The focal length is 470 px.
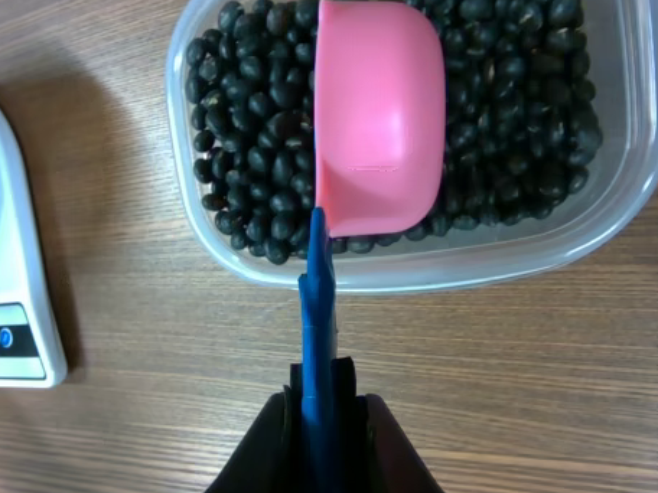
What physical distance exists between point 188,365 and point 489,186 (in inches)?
8.06

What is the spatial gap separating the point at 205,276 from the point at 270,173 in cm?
12.1

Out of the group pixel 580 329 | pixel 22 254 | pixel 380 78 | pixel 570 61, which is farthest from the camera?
pixel 22 254

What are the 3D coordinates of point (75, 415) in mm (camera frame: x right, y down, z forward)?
(-178, 119, 327)

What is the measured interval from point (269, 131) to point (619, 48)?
0.11 meters

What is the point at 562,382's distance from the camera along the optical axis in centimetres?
20.7

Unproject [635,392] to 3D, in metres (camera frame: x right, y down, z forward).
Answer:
(0.130, 0.062, 0.197)

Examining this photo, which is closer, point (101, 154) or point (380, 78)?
point (380, 78)

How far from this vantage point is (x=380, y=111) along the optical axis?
130 millimetres

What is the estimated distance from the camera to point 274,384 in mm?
262

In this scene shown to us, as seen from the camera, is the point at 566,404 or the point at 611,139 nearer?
the point at 611,139

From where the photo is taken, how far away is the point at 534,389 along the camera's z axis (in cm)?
21.2

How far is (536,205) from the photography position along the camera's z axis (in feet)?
0.55

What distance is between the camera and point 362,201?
0.14m

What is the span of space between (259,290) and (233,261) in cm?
8.5

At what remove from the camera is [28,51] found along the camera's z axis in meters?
0.30

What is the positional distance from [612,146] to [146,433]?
0.995 feet

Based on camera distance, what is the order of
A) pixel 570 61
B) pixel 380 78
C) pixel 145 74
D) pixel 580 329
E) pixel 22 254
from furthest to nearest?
pixel 22 254, pixel 145 74, pixel 580 329, pixel 570 61, pixel 380 78

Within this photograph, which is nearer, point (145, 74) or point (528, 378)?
point (528, 378)

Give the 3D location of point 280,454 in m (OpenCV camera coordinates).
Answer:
(-0.007, 0.031, 0.070)

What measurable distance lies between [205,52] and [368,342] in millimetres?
152

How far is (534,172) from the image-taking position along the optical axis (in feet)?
0.56

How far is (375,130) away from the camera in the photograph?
0.428 ft
